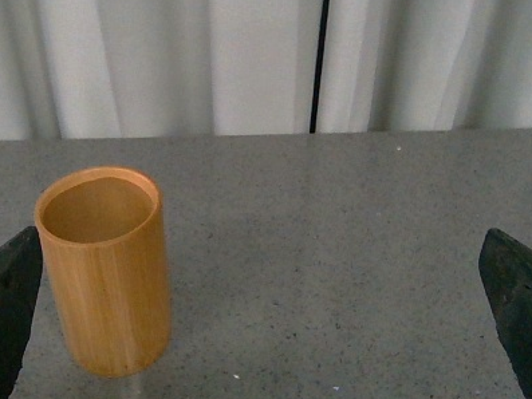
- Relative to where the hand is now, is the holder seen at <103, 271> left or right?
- left
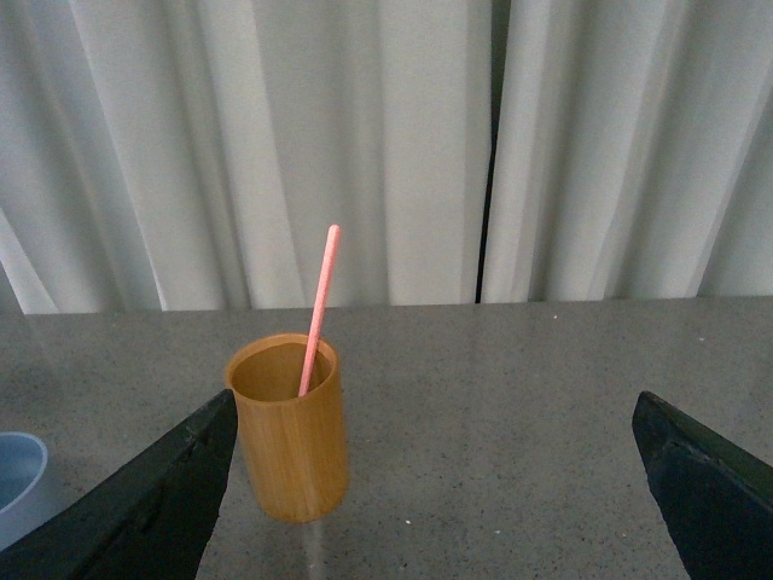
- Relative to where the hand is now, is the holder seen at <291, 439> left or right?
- left
